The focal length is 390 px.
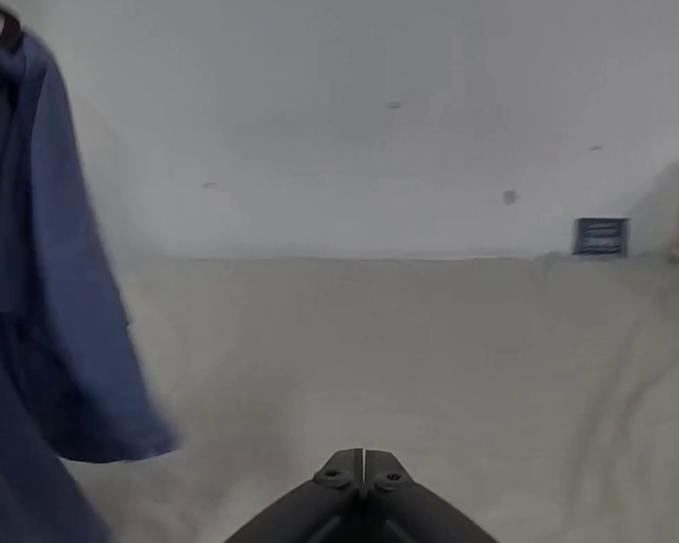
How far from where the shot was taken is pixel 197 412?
1.587 ft

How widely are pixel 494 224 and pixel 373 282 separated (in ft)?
1.497

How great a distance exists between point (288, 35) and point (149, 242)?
0.924 m

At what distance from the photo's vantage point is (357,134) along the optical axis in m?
1.149

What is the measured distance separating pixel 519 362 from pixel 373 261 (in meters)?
0.640

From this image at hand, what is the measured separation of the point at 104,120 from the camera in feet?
4.448

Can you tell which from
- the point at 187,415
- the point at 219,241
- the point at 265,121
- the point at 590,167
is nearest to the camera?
the point at 187,415

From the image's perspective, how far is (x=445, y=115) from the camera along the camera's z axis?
1071 mm

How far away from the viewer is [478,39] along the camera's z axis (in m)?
0.979

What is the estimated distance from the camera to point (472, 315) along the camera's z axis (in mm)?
708

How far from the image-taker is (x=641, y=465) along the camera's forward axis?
30.1cm

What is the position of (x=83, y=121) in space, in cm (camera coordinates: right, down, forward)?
(-109.8, -64.0, 138.5)

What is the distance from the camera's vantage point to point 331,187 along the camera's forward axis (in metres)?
1.213

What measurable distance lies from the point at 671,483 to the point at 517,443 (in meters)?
0.183

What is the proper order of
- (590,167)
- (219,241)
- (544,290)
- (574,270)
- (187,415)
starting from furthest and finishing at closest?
1. (219,241)
2. (590,167)
3. (574,270)
4. (544,290)
5. (187,415)

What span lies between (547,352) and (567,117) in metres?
0.804

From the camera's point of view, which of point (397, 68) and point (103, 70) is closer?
point (397, 68)

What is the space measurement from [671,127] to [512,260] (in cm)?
70.2

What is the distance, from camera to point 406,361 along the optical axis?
0.578m

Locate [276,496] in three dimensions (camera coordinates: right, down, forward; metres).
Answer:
(-0.065, 0.223, 0.348)

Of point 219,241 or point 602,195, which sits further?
point 219,241

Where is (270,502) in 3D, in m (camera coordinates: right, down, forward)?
(-0.071, 0.226, 0.342)

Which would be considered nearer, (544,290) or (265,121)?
(544,290)
